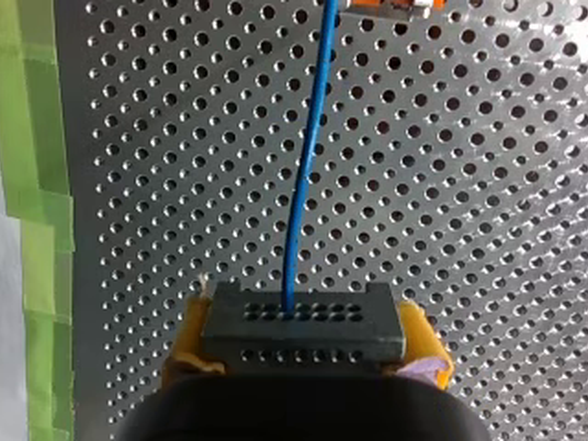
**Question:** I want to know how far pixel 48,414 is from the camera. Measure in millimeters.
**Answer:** In this image, the depth of pixel 48,414 is roughly 494mm.

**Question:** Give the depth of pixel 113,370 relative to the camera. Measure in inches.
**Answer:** The z-distance from the camera to pixel 113,370 is 18.3in.

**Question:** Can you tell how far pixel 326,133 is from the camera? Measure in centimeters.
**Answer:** Seen from the camera, pixel 326,133 lies at a depth of 36.4cm.

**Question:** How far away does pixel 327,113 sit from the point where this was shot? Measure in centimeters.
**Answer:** Relative to the camera, pixel 327,113 sits at a depth of 35.9cm.

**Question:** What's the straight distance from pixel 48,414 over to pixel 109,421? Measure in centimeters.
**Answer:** The estimated distance from pixel 109,421 to pixel 48,414 is 5.6cm.

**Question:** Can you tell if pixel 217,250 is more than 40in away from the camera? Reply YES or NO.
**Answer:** NO

